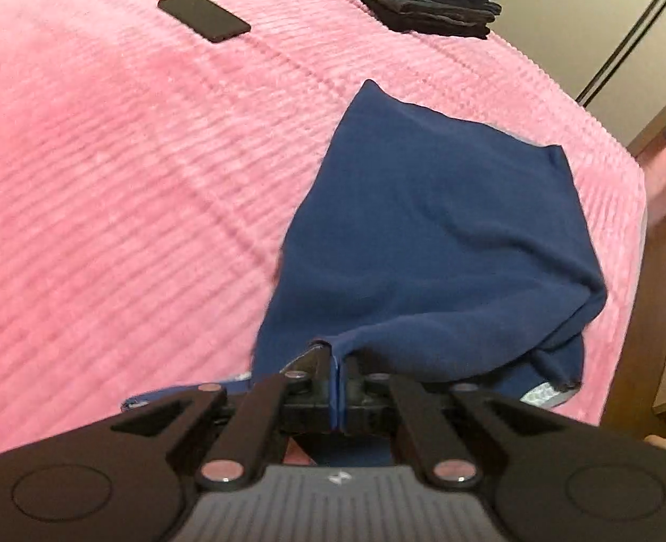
Estimate the real-world distance between the pink ribbed bedspread @ (97,177) and the black phone @ (202,17). Round it.
Answer: about 31 cm
is the black phone @ (202,17) behind the pink ribbed bedspread @ (97,177) depth-wise
Answer: yes
Give me the range from the camera to the navy blue garment @ (431,240). Round it.
Answer: about 34 cm
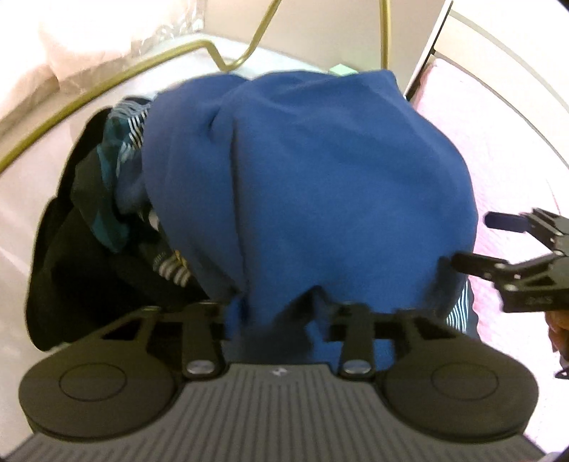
Estimate the real-world distance between the blue garment @ (313,185) and pixel (442,166). Round it.
Answer: about 13 cm
is pixel (410,39) behind the blue garment @ (313,185) depth-wise
Answer: yes
Give me the range from the camera to pixel (330,122). Round it.
Answer: about 20 cm
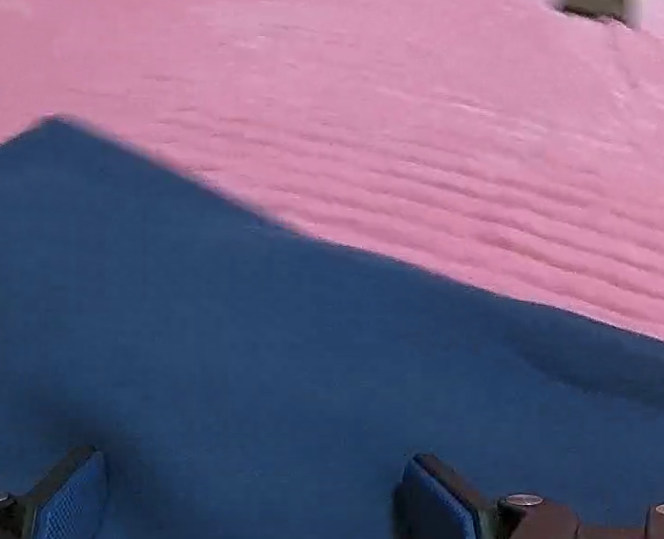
Estimate the real-world distance between the pink blanket @ (444,82) and pixel (286,209). Round it.
Answer: about 19 cm
is pixel (106,45) behind pixel (286,209) depth-wise
Answer: yes
Give me the range from the camera to the pink blanket @ (444,82). Round it.
Answer: about 46 cm
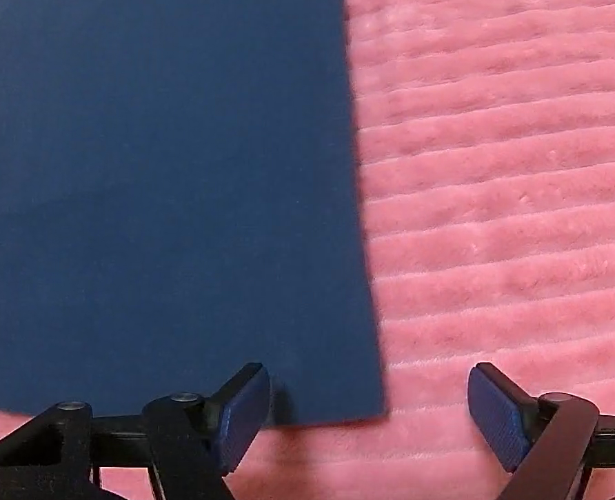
Estimate the real-world distance between pixel (479,141) and pixel (87,486). Round it.
Answer: about 17 cm
is pixel (474,50) behind pixel (87,486) depth-wise
Answer: yes
Give me the range from the camera to pixel (116,427). Round it.
Answer: about 9 cm
